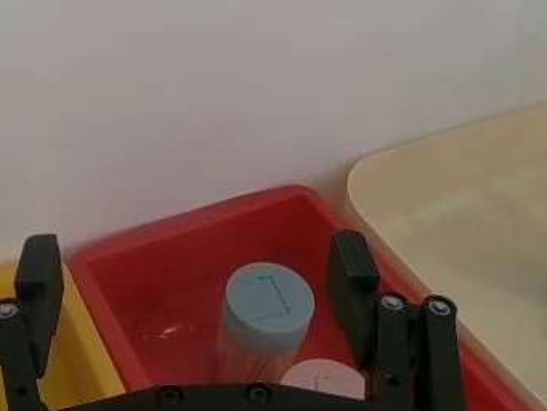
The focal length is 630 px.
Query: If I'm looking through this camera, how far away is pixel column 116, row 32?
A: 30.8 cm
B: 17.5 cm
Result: A
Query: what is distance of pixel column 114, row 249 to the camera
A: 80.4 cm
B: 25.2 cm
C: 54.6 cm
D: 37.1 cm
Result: D
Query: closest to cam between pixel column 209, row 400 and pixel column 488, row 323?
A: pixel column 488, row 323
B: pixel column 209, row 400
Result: B
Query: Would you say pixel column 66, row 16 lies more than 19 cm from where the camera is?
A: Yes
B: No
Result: A
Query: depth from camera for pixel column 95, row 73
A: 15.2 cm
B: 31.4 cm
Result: B
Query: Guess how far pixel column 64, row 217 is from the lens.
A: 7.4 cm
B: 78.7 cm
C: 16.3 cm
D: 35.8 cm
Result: D
